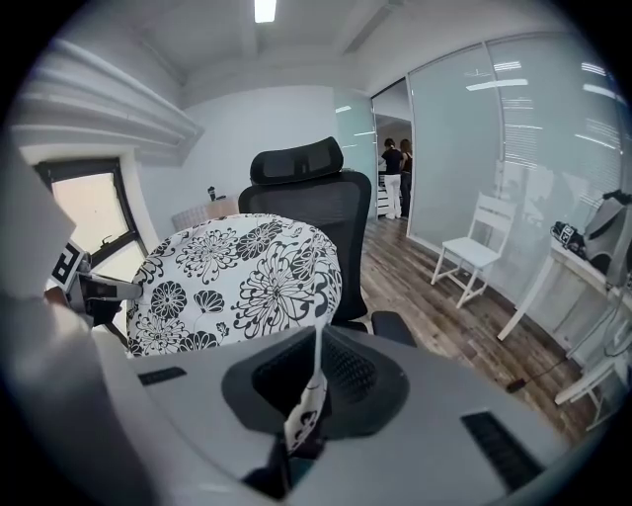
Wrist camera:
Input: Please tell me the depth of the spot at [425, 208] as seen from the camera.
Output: 162.7cm
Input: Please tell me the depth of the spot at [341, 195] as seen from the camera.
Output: 48.3cm
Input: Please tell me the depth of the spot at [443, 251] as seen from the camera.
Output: 100.9cm
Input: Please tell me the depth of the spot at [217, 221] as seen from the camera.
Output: 24.2cm
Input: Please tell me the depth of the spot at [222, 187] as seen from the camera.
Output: 191.1cm
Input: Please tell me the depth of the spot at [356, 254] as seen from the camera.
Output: 49.8cm
